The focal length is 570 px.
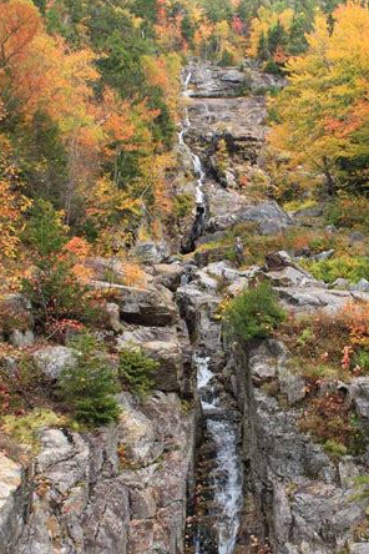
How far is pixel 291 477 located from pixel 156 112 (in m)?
31.2

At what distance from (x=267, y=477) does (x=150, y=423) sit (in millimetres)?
3597

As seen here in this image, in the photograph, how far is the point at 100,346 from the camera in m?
15.7

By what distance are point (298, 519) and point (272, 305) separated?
259 inches

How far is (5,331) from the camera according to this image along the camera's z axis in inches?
595

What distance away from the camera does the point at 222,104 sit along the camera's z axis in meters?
65.6

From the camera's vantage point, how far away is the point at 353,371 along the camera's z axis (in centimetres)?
1494

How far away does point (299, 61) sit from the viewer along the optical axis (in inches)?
1442

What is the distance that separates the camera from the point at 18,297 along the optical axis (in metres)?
15.9

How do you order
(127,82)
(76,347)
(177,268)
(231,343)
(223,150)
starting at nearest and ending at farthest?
(76,347), (231,343), (177,268), (127,82), (223,150)

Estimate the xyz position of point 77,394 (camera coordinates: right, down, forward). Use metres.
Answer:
(-2.58, 2.87, 13.84)

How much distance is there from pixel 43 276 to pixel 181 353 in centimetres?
511

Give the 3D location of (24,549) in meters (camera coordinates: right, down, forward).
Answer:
(-2.73, 4.64, 9.57)

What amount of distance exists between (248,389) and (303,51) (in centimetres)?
6309

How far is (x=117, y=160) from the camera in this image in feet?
111

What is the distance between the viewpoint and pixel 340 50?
105 feet

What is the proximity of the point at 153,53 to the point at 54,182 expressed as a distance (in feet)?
132

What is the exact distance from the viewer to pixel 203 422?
21.0m

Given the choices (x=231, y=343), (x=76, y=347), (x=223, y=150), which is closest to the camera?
(x=76, y=347)

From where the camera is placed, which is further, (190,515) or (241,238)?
(241,238)

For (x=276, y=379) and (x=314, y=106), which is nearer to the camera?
(x=276, y=379)

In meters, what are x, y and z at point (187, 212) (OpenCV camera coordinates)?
(0.27, -4.73, 42.96)

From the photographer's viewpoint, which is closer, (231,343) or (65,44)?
(231,343)
